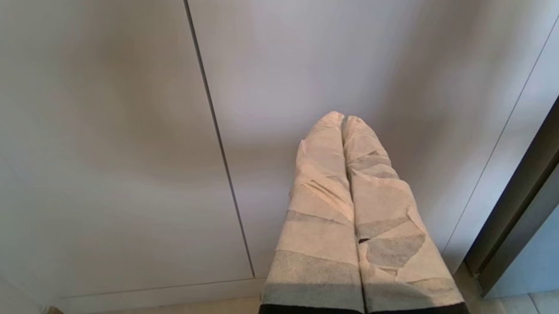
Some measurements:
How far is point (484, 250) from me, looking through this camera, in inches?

36.5 inches

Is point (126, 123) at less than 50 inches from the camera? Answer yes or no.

yes

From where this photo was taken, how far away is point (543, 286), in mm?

978 millimeters

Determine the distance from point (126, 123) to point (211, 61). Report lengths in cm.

15.6 centimeters

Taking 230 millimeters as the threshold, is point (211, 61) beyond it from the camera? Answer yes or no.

yes

